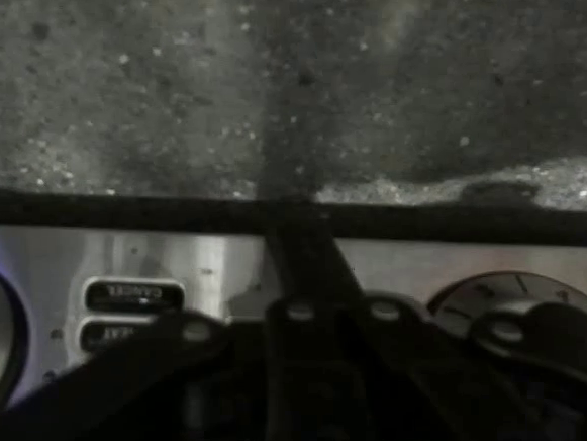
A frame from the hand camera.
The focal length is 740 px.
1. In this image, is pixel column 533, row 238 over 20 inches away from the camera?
no
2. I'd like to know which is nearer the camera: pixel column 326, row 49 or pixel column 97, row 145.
pixel column 326, row 49
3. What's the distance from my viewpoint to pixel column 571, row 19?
6.1 inches
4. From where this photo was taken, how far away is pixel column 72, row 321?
6.8 inches
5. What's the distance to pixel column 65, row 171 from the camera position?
7.4 inches
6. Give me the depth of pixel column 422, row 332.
5.0 inches
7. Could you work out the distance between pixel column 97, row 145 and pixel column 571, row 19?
4.2 inches
